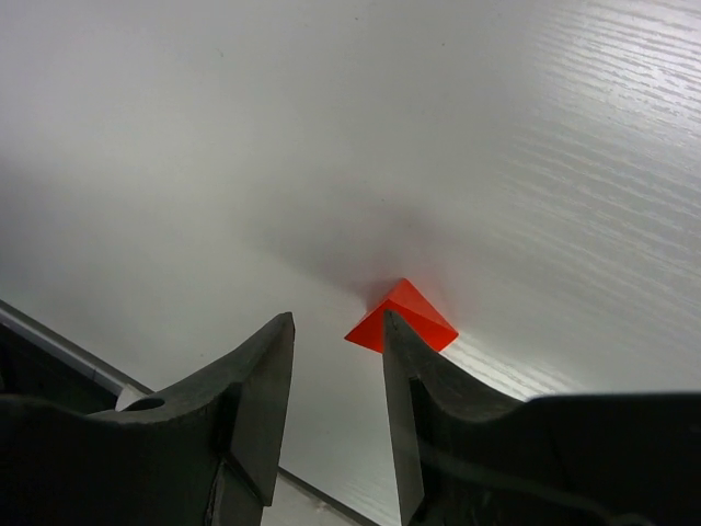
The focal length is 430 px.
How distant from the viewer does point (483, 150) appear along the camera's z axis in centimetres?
16.7

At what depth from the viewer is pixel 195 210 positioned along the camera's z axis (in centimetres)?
21.0

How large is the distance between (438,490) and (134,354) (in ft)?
0.743

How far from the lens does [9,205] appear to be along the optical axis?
24.6 cm

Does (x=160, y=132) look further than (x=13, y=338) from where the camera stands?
No

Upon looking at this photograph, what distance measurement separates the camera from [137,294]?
23.2 cm

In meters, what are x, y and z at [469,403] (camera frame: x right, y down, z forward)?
(0.020, 0.023, 0.073)

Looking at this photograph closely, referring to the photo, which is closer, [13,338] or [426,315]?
[426,315]

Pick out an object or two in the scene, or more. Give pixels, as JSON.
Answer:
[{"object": "wedge", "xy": [408, 318]}]

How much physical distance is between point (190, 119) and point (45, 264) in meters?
0.131

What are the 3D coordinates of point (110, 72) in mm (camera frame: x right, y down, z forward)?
(-118, -94, 208)

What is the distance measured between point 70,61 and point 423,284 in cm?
20.4

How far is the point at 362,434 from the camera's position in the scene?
21.0cm

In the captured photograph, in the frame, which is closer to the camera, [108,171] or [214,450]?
[214,450]

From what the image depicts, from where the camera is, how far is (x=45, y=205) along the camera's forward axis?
0.238m

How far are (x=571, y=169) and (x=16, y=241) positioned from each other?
292mm

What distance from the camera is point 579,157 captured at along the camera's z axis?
158 mm

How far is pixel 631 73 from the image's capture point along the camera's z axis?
0.148 metres
